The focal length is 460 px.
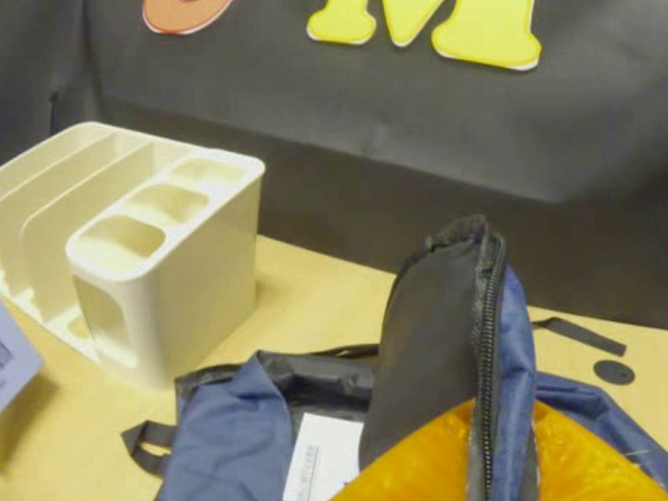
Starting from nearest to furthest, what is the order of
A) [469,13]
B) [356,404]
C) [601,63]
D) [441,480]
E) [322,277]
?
[441,480], [356,404], [601,63], [469,13], [322,277]

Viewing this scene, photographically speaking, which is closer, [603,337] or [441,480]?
[441,480]

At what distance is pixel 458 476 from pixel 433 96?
553 millimetres

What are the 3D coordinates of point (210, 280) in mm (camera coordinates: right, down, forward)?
(-125, 32, 442)

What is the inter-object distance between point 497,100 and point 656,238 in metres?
0.290

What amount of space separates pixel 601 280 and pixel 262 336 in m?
0.446

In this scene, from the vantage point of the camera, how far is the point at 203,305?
1.435 feet

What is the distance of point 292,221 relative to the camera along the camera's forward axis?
72.0 cm

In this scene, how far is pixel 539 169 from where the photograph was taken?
0.511 meters

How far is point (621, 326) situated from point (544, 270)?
0.157 meters

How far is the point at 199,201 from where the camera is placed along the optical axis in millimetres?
445

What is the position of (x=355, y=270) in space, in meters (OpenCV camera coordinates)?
(0.032, 0.033, 0.684)

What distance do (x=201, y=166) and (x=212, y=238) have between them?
4.79 inches

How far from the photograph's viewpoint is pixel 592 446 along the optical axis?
0.096 meters

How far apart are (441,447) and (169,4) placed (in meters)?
0.922

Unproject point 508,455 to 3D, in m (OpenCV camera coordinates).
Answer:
(0.040, 0.061, 0.100)

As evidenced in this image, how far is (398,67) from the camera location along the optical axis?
568mm

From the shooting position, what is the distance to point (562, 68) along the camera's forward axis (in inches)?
18.19

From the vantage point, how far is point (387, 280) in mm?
664

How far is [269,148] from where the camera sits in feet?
2.257

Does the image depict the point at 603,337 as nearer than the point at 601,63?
No

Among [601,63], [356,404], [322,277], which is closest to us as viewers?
[356,404]

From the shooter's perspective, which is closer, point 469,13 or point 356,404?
point 356,404
